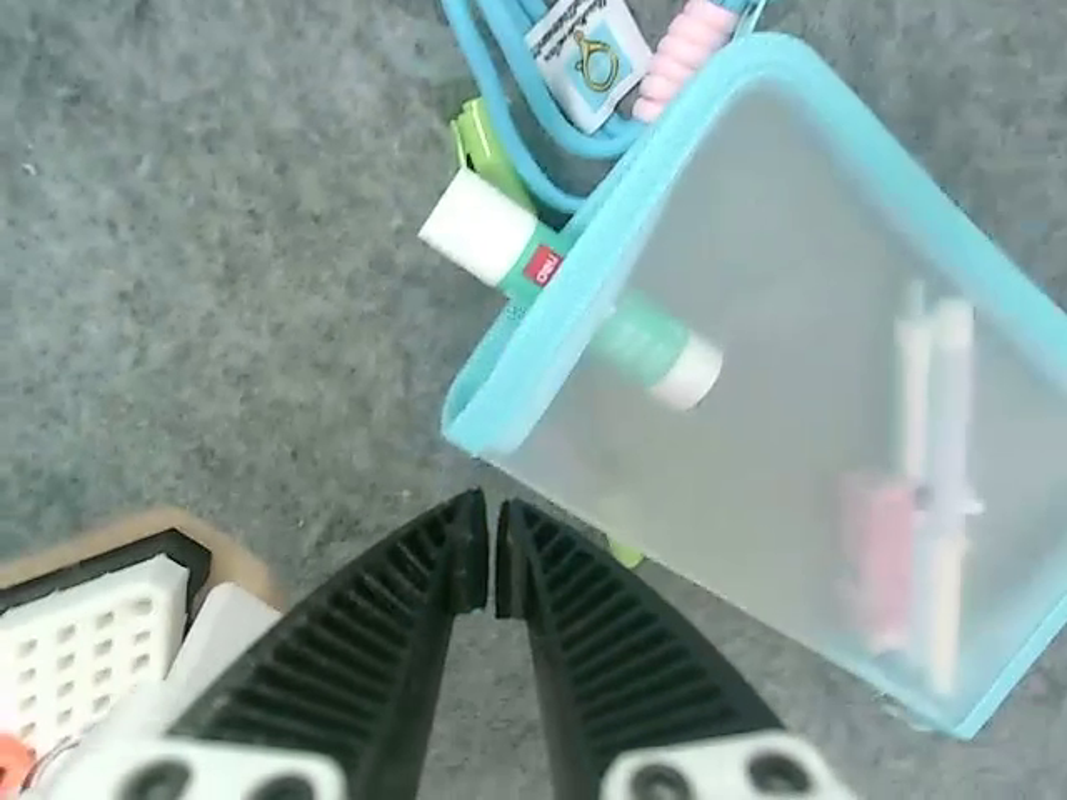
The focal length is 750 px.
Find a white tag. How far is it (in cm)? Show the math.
Pixel: (591, 50)
Opposite edges: (545, 82), (640, 32)
Size in the image = sqrt((640 - 545)**2 + (82 - 32)**2) = 107 px
True size ~ 2.6 cm
Depth = focal length * true size / size in the image = 750 * 2.6 / 107 = 18.2 cm
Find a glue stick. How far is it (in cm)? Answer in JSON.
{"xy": [479, 229], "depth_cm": 17.5}
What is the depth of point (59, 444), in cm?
19.8
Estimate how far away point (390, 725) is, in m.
0.084
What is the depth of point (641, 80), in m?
0.191
